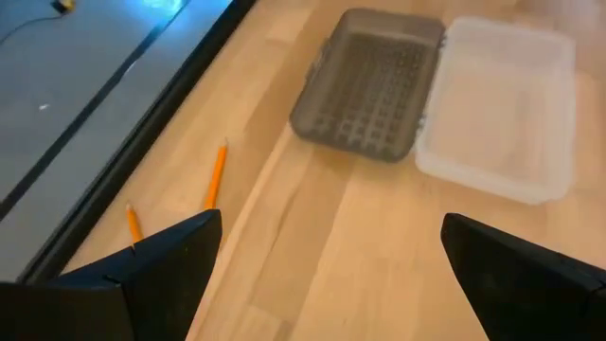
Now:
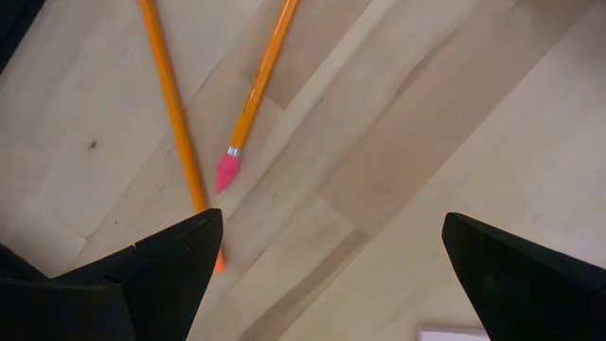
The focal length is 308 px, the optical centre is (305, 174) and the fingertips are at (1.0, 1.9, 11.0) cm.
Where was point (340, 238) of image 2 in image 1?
[273, 333]
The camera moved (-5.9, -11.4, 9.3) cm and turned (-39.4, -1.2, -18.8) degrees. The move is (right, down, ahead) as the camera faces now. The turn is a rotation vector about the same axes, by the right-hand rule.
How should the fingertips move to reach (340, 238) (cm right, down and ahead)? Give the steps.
Match in image 1: (273, 333)
Lens distortion: small
Without the rotation = (273, 333) rotated by (39.4, 1.2, 18.8) degrees = (270, 95)
Parallax in y = 95 - 238 = -143 px
Pixels from centre = 95 - 174 = -79 px
Depth = (focal length × move down - pixels from centre × move ahead) / parallax = (308 × (-11.4) - (-79) × 9.3) / (-143) = (-3511.2 - (-734.7)) / (-143) = -2776.5 / (-143) = 19.4 cm
Right of the camera = (x - centre x) × depth / focal length = (340 - 305) × 19.4 / 308 = 2.2 cm
Down from the camera = (y - centre y) × depth / focal length = (238 - 174) × 19.4 / 308 = 4.0 cm
Offset = (right, down, depth) - fingertips = (2.2, 4.0, 19.4) - (1.0, 1.9, 11.0) = (1.2, 2.1, 8.4) cm
Between the fingers? no
